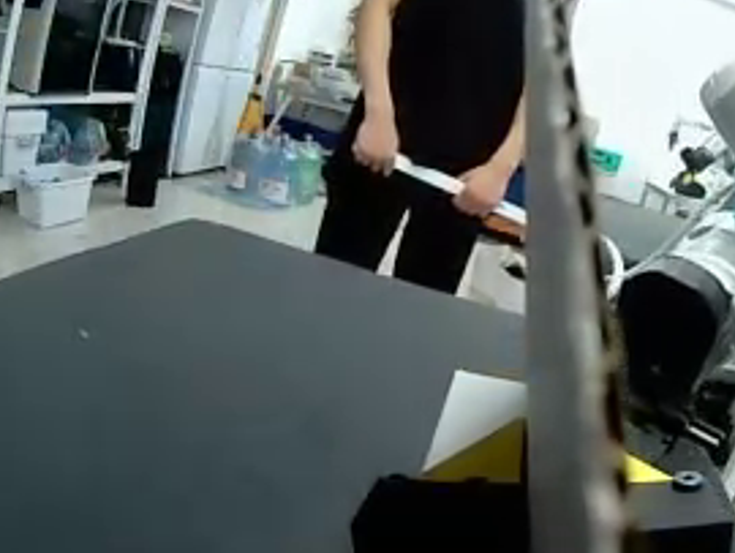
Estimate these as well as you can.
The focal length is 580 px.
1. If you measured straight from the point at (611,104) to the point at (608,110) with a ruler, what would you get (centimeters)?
roughly 5cm
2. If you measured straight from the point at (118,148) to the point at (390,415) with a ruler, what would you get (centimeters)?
roughly 359cm
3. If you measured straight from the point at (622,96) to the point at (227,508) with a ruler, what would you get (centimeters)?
roughly 469cm
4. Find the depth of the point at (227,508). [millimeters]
About 319mm.
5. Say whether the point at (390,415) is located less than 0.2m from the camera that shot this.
no
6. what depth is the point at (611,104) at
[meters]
Around 4.22m.
